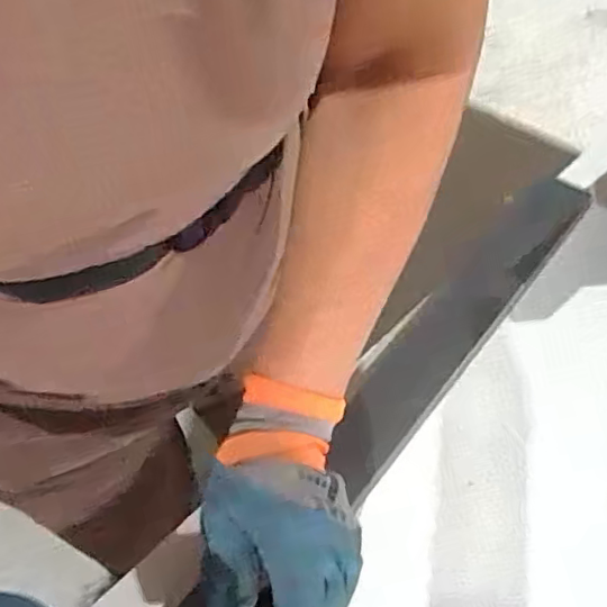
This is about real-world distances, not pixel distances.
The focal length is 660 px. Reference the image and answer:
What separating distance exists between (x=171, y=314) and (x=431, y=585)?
0.236 m

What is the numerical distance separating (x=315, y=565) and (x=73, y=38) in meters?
0.233

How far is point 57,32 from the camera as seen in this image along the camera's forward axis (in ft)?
0.697

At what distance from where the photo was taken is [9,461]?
52.1 centimetres

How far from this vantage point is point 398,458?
1.538ft

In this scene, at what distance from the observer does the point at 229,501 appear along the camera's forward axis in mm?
330

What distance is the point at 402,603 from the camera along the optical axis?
0.400 m

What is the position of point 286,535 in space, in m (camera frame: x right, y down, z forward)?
(-0.009, 0.115, 0.311)

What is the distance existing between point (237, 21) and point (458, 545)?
332 mm

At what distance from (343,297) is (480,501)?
0.627 feet

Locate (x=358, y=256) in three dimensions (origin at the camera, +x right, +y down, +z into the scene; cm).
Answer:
(2.8, -2.0, 35.1)

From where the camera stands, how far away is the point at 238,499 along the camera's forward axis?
0.329 metres

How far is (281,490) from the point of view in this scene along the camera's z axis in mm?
326

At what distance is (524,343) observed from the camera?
537mm

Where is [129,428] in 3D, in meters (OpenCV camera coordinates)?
(-0.127, 0.095, 0.483)

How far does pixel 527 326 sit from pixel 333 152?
278 millimetres

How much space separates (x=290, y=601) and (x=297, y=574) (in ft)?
0.043

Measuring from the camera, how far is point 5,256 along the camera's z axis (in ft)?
1.005
